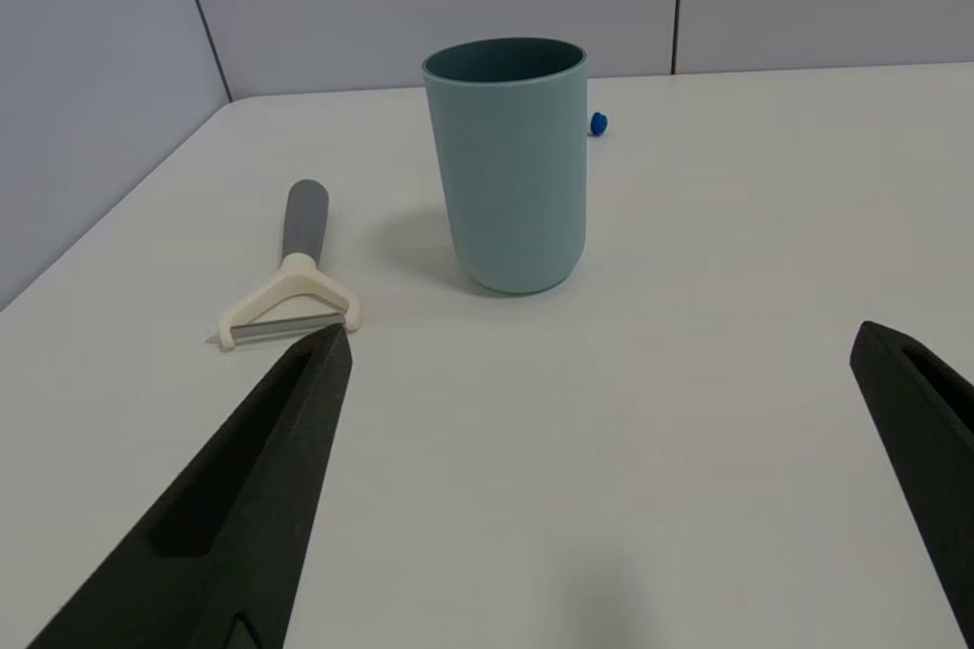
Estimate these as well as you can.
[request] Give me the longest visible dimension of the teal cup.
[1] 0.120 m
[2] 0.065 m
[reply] 1
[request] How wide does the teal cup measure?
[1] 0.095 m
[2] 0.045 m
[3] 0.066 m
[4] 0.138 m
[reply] 3
